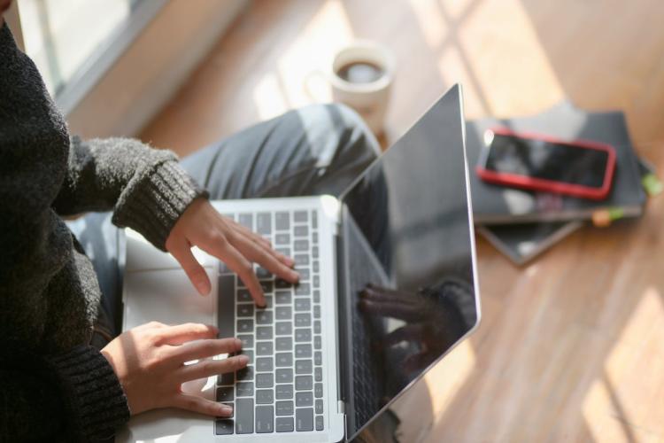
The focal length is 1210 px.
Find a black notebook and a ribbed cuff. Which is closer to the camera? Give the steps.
Black notebook: at (556, 203), depth ≈ 165.2 cm
Ribbed cuff: at (157, 202), depth ≈ 129.6 cm
Comparison: 129.6 < 165.2
Answer: ribbed cuff
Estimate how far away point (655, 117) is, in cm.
177.5
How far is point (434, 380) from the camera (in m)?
1.56
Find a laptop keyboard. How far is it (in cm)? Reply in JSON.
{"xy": [274, 335], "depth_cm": 132.3}
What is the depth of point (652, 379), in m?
1.55
